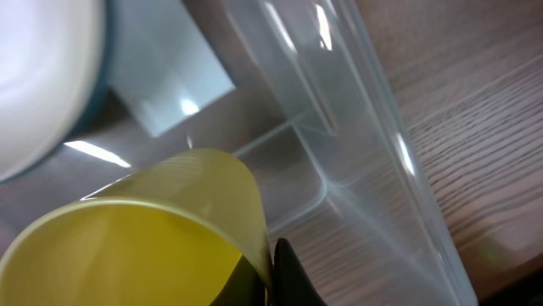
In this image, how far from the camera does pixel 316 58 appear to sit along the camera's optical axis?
0.21 m

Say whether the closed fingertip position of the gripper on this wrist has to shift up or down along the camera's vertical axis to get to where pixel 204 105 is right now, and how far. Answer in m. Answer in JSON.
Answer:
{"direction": "up", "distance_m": 0.069}

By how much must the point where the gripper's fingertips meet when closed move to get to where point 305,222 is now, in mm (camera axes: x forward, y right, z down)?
(151, 31, 27)

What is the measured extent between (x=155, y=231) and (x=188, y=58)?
0.12 metres

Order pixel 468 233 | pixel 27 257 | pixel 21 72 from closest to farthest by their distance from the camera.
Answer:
1. pixel 27 257
2. pixel 21 72
3. pixel 468 233

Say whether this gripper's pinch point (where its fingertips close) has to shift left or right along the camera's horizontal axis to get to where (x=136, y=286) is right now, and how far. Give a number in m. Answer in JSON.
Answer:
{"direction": "left", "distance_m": 0.057}

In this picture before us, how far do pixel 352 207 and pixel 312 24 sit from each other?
157 millimetres

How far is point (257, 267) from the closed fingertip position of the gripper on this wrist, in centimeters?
2.4

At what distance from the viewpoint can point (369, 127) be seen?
228 mm

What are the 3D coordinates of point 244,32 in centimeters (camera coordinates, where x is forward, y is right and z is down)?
(19.6, -2.0, -8.6)

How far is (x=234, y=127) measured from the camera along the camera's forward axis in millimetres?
214

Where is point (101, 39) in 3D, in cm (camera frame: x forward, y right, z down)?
(18.2, -11.4, -7.6)

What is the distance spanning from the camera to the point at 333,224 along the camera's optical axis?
0.25 meters

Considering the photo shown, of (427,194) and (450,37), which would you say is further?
(427,194)

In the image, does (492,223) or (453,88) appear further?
(492,223)

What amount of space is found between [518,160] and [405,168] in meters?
0.11

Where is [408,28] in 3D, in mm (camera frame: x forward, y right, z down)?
(209, 104, -96)

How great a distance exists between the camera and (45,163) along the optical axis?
204mm

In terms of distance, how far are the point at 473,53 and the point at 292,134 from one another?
0.16 metres

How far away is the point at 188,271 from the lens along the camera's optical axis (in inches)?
5.40

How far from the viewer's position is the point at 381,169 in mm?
240

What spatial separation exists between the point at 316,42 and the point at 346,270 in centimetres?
21.0

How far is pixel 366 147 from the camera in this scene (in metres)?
0.23

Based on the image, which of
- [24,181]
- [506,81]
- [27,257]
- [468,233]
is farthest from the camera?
[468,233]

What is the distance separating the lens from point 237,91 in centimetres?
20.6

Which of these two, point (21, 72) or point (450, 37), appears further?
point (450, 37)

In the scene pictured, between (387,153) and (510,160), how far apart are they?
12.4 cm
